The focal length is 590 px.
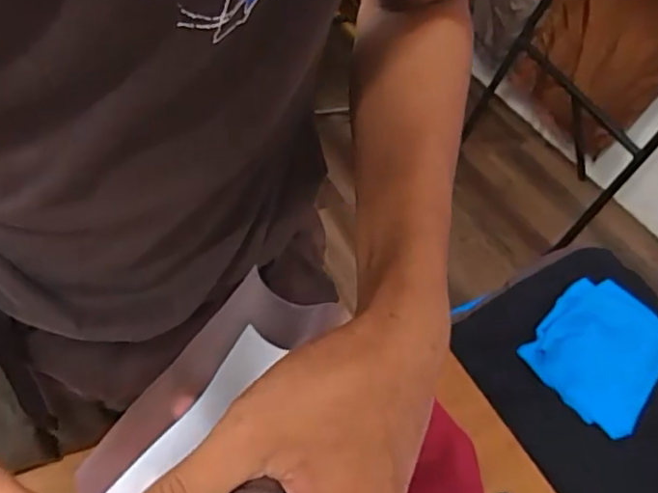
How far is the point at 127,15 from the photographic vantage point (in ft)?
0.710

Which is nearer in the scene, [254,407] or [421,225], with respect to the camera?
[254,407]

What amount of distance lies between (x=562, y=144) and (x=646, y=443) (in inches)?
57.31

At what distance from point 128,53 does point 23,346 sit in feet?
0.846

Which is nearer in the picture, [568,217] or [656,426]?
[656,426]

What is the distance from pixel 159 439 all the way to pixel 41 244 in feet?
0.522

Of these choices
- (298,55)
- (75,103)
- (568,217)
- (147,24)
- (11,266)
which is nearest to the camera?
(147,24)

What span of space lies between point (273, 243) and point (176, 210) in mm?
99

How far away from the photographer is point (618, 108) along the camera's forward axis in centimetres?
180.5

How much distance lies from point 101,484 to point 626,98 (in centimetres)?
188.0

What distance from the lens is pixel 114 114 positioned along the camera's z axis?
0.260 meters

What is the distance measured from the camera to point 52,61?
22.2 cm

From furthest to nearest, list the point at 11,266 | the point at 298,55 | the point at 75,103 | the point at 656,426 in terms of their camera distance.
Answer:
the point at 656,426
the point at 11,266
the point at 298,55
the point at 75,103

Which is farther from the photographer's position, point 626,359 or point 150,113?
point 626,359

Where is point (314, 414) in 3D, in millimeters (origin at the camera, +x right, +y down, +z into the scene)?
(-7, 60, 223)

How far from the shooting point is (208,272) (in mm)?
384

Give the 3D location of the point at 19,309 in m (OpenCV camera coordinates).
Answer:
(-0.189, 0.038, 0.347)

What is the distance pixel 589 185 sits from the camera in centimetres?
213.0

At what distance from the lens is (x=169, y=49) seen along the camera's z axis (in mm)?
239

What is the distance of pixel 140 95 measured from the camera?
25.6 cm

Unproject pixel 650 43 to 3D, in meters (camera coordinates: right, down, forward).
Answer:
(0.840, -0.542, 1.592)

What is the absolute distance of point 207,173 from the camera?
0.314 meters
